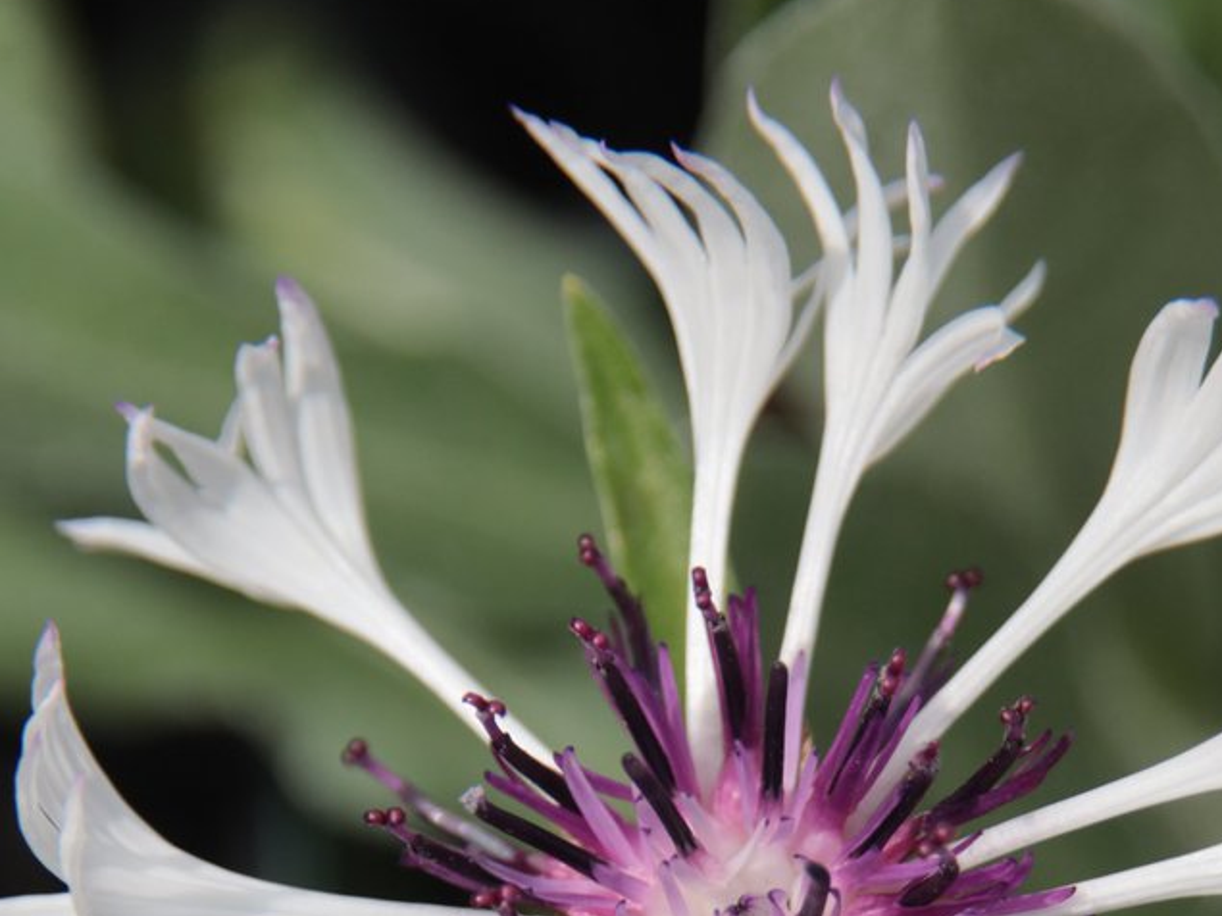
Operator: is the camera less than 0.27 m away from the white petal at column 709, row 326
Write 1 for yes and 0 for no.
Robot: 1
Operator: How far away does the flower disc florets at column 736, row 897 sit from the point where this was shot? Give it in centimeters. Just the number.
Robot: 12.6
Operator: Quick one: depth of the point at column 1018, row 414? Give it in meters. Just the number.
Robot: 0.158
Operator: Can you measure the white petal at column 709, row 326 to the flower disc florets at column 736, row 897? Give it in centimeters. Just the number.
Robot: 2.1
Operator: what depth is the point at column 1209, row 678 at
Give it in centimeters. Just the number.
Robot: 17.3
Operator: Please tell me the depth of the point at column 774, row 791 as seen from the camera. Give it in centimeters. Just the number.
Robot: 12.6
